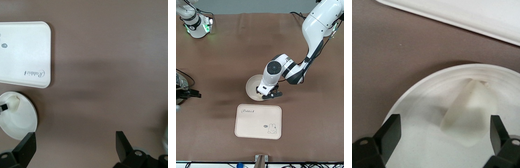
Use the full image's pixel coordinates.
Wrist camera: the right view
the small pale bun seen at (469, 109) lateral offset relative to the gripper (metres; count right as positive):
+0.02
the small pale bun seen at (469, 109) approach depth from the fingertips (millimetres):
8
